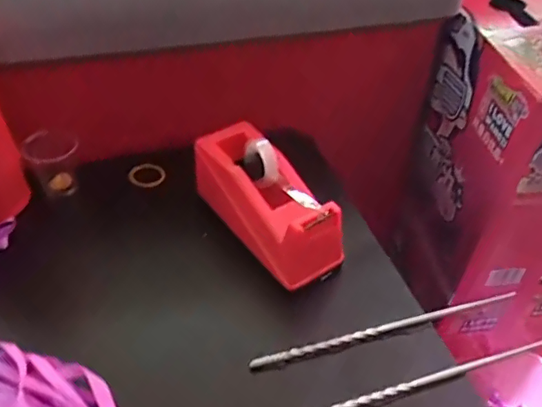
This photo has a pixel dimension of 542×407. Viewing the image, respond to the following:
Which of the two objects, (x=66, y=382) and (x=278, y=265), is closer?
(x=66, y=382)

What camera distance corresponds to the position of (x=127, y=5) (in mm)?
560

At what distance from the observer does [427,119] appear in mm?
685

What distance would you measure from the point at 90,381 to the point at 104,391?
0.01 metres

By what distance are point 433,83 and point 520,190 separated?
185 millimetres

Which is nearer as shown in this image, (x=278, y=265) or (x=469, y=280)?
(x=278, y=265)

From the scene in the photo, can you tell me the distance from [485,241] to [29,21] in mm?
564

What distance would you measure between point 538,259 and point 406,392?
1.085ft

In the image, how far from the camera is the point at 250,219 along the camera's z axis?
1.474 feet

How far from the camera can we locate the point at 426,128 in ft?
2.27

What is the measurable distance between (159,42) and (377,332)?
0.40 metres

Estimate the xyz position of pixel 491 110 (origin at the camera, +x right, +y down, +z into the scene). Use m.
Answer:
(0.220, -0.093, 0.540)

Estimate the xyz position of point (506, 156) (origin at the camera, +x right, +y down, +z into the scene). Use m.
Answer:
(0.225, -0.044, 0.517)

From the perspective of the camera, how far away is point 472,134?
581 mm

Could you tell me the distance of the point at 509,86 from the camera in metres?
0.52

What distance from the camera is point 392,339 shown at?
410 millimetres

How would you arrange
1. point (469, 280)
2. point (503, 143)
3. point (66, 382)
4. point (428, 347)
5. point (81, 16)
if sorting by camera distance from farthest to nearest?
point (469, 280) > point (81, 16) > point (503, 143) > point (428, 347) > point (66, 382)

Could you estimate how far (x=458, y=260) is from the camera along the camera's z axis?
2.093 ft

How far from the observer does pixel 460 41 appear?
60.6 cm

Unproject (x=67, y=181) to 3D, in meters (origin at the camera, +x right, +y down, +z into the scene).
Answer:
(-0.202, -0.021, 0.535)

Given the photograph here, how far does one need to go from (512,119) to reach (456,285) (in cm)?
23.2

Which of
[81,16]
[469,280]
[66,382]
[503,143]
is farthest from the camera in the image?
[469,280]

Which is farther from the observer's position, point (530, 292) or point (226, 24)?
point (530, 292)
